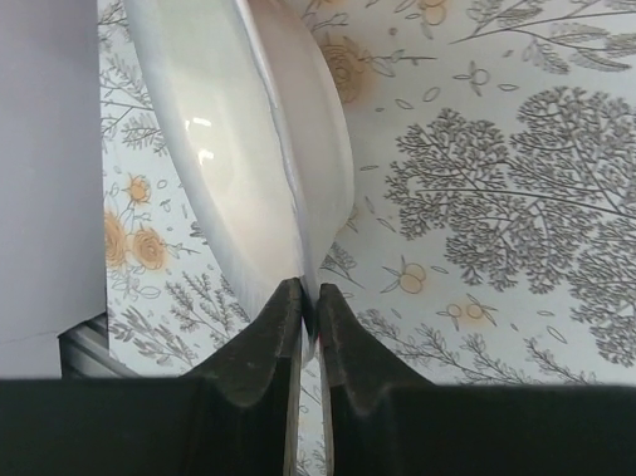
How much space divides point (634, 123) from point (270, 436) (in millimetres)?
164

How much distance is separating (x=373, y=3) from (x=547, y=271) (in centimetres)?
12.8

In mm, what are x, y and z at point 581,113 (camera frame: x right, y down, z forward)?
(93, -44, 173)

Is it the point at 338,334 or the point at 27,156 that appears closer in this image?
the point at 338,334

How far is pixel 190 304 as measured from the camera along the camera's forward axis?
0.310 metres

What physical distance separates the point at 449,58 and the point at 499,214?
2.53 inches

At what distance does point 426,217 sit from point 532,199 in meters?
0.043

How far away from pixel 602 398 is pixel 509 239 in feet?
0.574

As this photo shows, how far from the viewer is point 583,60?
16.8 centimetres

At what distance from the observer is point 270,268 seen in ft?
0.646

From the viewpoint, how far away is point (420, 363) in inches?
9.29

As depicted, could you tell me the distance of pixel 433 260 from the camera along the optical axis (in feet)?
0.714

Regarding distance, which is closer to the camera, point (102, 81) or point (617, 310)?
point (617, 310)

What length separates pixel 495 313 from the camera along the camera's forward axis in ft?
0.688

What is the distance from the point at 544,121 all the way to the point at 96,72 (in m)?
0.289

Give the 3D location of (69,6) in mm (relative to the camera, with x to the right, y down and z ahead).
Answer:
(-156, -145, 304)

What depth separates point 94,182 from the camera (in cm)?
36.4

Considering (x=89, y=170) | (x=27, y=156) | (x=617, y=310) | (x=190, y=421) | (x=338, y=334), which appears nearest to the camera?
(x=190, y=421)

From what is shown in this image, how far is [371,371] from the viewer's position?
0.267 feet

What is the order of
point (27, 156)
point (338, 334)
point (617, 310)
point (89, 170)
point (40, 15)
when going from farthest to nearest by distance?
1. point (89, 170)
2. point (27, 156)
3. point (40, 15)
4. point (617, 310)
5. point (338, 334)

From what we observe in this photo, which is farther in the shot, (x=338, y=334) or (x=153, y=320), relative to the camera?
(x=153, y=320)

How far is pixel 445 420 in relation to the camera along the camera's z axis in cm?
3.3

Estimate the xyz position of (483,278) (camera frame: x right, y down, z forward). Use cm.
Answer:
(7.0, 1.7, 20.8)
